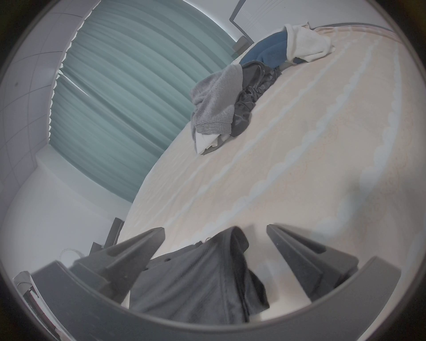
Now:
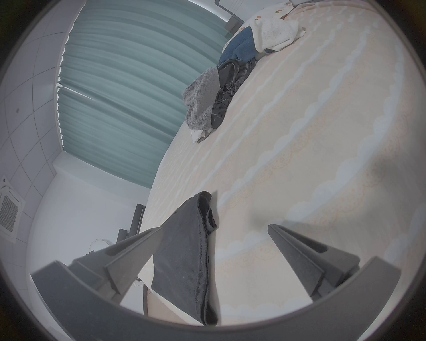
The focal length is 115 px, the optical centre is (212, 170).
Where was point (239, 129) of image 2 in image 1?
[290, 134]
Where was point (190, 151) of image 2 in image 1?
[188, 164]
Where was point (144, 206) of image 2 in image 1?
[122, 221]
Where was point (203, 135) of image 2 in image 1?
[214, 144]
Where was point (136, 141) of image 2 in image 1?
[124, 149]
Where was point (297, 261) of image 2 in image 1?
on the gripper
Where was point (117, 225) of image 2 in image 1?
[91, 237]
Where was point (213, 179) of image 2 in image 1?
[249, 214]
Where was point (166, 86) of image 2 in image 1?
[165, 95]
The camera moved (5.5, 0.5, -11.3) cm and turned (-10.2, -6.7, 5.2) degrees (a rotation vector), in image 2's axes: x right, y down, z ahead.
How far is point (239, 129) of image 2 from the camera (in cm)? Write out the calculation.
In image 1: (290, 134)
Lens distortion: too large to triangulate
Estimated depth ≈ 21.8 cm
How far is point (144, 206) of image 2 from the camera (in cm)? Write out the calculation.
In image 1: (122, 221)
Lens distortion: too large to triangulate
Estimated depth ≈ 233.3 cm
